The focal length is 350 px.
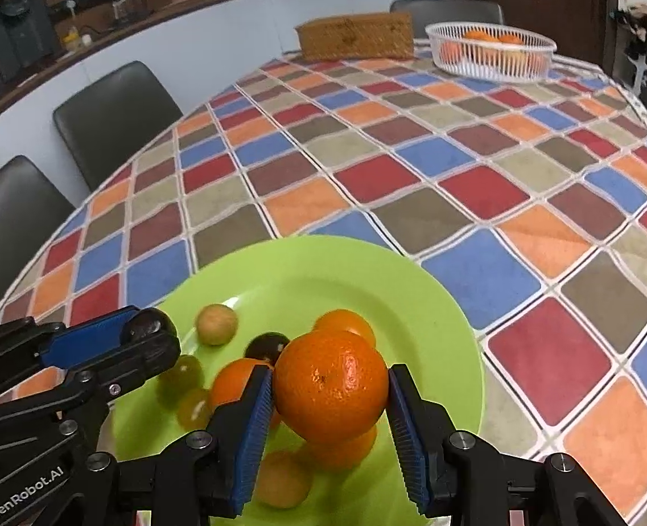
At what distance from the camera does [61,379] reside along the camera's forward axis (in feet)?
0.743

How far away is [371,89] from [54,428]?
581 mm

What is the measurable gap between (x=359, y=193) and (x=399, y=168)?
5.6cm

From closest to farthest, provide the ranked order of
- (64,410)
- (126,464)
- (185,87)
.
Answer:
1. (126,464)
2. (64,410)
3. (185,87)

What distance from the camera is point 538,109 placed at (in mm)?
409

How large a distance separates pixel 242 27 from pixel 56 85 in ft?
3.123

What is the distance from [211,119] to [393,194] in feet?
1.356

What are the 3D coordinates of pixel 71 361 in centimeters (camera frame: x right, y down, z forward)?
(-12.1, 4.5, 13.2)

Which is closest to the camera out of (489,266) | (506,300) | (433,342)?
(433,342)

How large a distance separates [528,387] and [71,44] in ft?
5.311

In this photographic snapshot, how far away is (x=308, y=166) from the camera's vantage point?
1.206ft

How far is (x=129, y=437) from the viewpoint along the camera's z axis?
0.167 meters

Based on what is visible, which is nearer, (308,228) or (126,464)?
(126,464)

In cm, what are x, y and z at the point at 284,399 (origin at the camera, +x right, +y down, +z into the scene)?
(-1.3, 4.4, 10.6)

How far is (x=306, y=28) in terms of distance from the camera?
66.3cm

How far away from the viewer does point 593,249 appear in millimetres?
222

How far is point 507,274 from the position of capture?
22.5cm

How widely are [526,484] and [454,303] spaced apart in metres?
0.136

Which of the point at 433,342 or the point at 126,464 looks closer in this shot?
the point at 126,464

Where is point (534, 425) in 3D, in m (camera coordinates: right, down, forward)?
(0.115, 0.087, 0.150)

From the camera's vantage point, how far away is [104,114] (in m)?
0.802

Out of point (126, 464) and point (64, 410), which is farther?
point (64, 410)

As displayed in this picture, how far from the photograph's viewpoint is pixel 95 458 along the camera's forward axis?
0.063 metres
